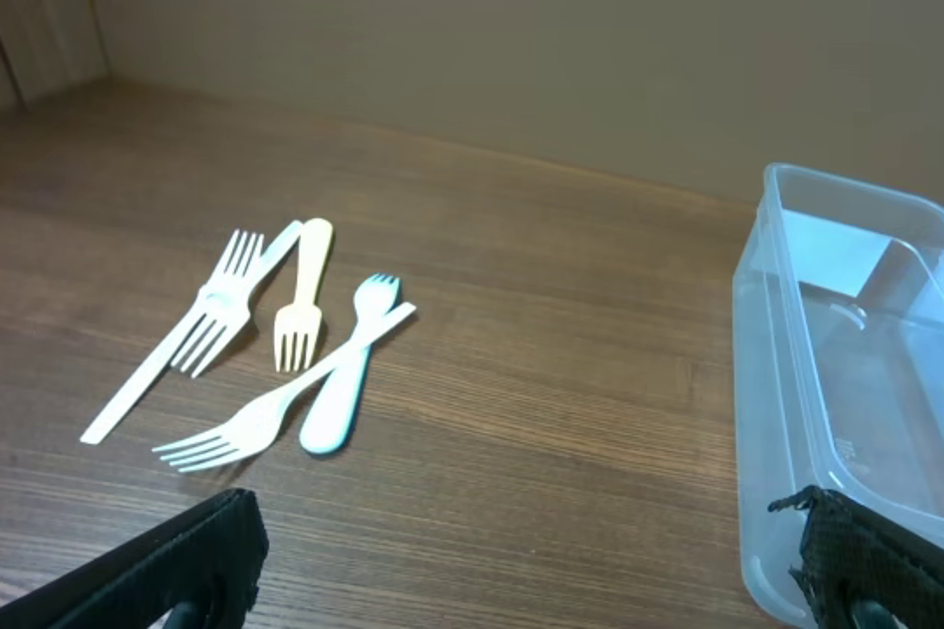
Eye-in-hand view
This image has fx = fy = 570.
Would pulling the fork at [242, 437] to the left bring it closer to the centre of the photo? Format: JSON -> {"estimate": "no"}
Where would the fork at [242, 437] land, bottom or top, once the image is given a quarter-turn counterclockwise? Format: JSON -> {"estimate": "bottom"}
